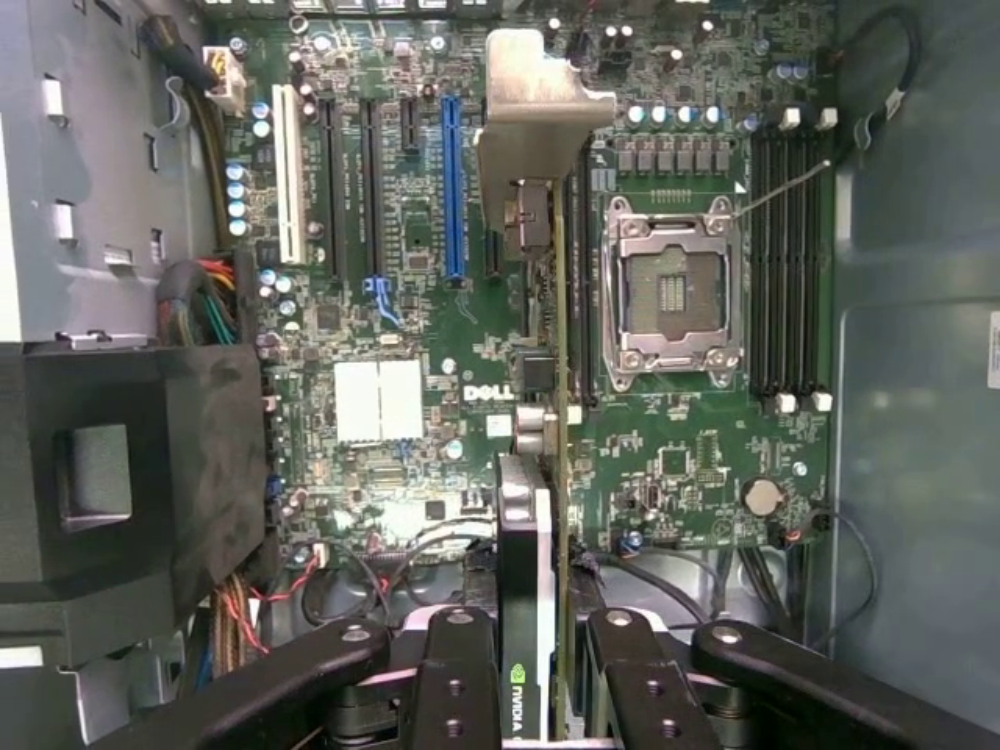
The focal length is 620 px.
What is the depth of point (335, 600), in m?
0.336
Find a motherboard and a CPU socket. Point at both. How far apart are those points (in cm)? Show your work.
Motherboard: pixel (408, 344), depth ≈ 32.3 cm
CPU socket: pixel (672, 266), depth ≈ 32.8 cm
Difference in the image plane ≈ 14.6 cm
Depth difference = 32.8 - 32.3 = 0.5 cm
Total distance = sqrt(difference in the image plane^2 + depth difference^2) = sqrt(14.6^2 + 0.5^2) = 14.6 cm
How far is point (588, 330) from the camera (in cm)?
32.8
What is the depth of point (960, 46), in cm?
25.1
